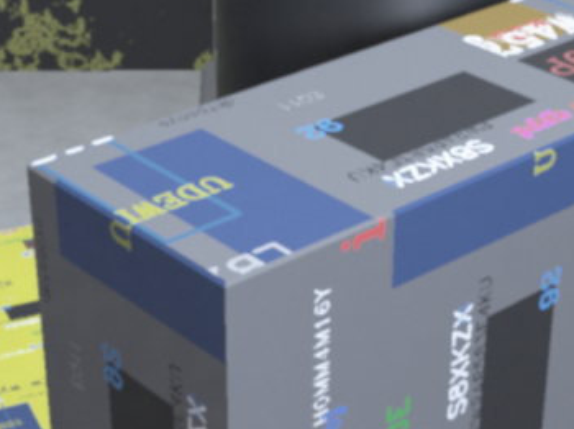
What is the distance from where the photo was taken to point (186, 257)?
0.28 metres

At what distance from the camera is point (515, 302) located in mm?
330

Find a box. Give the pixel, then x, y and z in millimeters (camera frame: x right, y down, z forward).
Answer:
(404, 383), at (23, 33, 314)

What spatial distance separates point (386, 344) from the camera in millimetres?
306

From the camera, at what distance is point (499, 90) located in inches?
13.45

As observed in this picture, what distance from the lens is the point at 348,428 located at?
12.11 inches

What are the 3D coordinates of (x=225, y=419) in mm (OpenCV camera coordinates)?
(-11, 36, 284)

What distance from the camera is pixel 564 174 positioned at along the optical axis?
32.5 cm

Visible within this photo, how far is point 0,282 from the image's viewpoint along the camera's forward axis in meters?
0.64

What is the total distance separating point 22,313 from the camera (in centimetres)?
61.9
